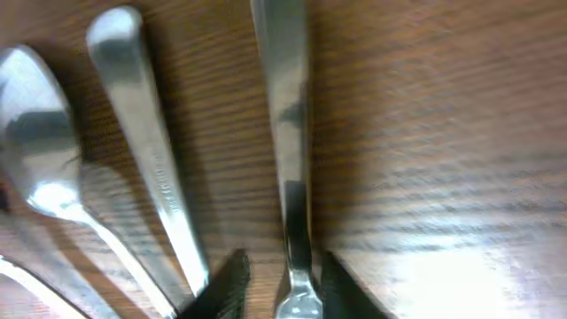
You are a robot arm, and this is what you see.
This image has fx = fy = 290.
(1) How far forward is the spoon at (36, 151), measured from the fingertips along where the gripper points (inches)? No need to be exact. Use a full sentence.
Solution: Along the tool axis, the spoon at (36, 151) sits beyond the tool tip by 1 inch.
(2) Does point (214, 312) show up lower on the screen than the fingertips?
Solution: Yes.
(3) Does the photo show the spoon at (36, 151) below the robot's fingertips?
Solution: No.
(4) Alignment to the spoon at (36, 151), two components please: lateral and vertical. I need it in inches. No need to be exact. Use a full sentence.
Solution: In the wrist camera view, aligning the jaws with the spoon at (36, 151) takes a move of 4 inches left and 1 inch up.
